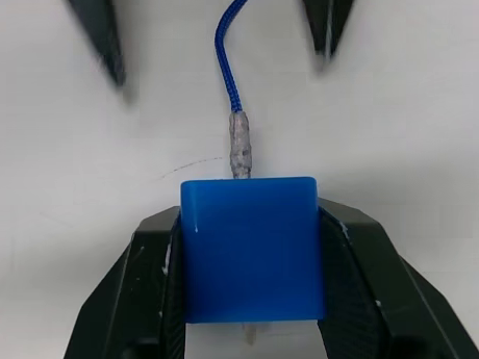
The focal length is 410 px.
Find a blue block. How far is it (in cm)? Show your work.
Location: (253, 247)
Endpoints: (249, 179), (255, 320)
Size in the image = sqrt((255 - 249)^2 + (320 - 179)^2) = 141 px
Real size: about 2.8 cm
Distance from the camera = focal length * real size / size in the image = 410 * 2.8 / 141 = 8.1 cm
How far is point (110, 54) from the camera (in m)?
0.106
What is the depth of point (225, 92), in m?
0.115
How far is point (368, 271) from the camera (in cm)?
6.6
